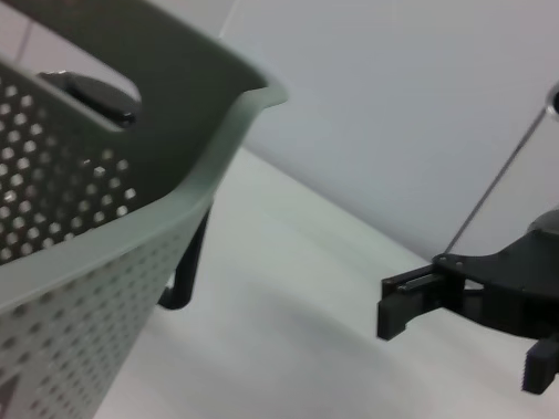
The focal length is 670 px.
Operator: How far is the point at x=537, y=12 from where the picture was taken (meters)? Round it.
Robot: 0.78 m
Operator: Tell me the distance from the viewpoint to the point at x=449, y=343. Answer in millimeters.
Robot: 645 mm
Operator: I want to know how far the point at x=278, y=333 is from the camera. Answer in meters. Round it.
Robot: 0.50 m
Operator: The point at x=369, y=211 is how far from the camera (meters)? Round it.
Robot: 0.88 m
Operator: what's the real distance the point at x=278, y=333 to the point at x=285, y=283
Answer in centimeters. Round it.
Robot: 9 cm
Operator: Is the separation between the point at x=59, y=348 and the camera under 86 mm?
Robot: No
